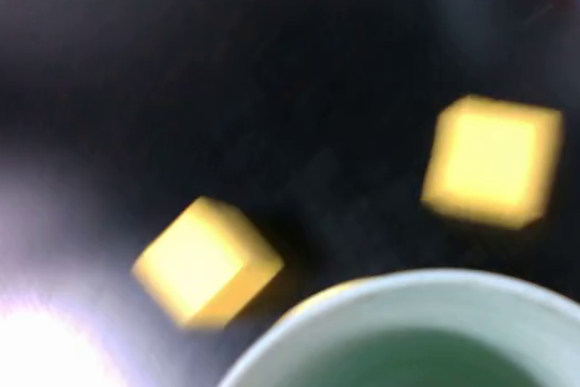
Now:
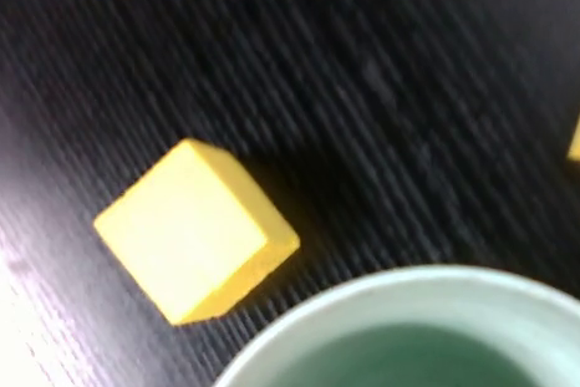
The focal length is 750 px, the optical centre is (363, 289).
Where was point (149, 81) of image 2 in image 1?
[181, 169]
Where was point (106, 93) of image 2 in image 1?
[153, 178]
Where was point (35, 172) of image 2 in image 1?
[104, 233]
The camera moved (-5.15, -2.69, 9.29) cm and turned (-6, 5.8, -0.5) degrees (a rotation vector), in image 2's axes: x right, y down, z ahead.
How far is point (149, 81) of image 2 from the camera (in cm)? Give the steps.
Match in image 1: (181, 169)
Lens distortion: small
Without the rotation = (181, 169) rotated by (6, -5.8, 0.5) degrees = (94, 80)
Disparity in x = 94 - 149 = -55 px
Pixels from centre = 94 - 363 = -269 px
Depth = (focal length · move right - pixels from centre · move ahead) / disparity = (750 · (-5.15) - (-269) · 9.29) / (-55) = (-3862.5 - (-2499.01)) / (-55) = -1363.49 / (-55) = 24.8 cm
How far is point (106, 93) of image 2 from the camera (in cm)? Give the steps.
Match in image 1: (153, 178)
Lens distortion: small
Without the rotation = (153, 178) rotated by (6, -5.8, 0.5) degrees = (64, 88)
Disparity in x = 64 - 106 = -42 px
Pixels from centre = 64 - 363 = -299 px
Depth = (focal length · move right - pixels from centre · move ahead) / disparity = (750 · (-5.15) - (-299) · 9.29) / (-42) = (-3862.5 - (-2777.71)) / (-42) = -1084.79 / (-42) = 25.8 cm
